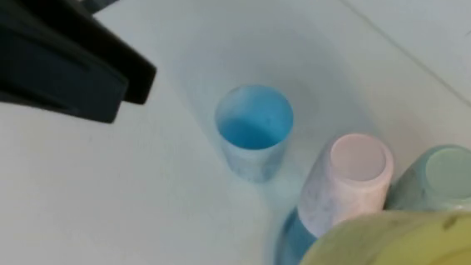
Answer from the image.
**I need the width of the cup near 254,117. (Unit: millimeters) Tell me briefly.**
The width across the cup near 254,117 works out to 74 mm.

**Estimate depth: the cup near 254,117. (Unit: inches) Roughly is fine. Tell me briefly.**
From where the picture was taken, the cup near 254,117 is about 21 in away.

